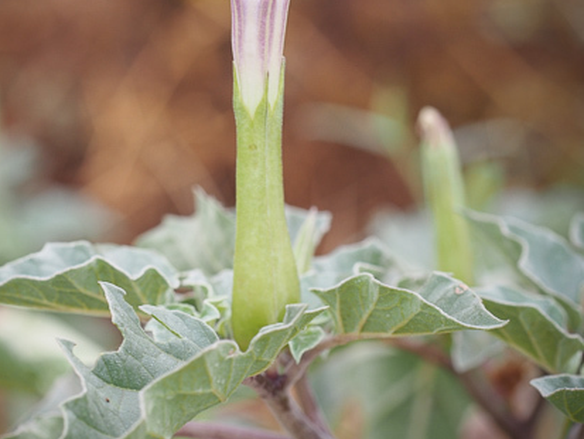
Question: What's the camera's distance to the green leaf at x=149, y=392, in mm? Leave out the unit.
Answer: 156

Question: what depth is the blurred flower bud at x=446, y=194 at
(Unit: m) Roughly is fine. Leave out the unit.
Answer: 0.23

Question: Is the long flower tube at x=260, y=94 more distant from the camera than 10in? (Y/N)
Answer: N.

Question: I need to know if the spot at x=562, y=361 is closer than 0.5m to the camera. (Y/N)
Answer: Y.

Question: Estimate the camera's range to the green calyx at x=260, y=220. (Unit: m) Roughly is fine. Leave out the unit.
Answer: 0.18

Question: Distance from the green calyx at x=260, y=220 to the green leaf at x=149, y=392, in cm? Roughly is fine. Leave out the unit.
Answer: 4

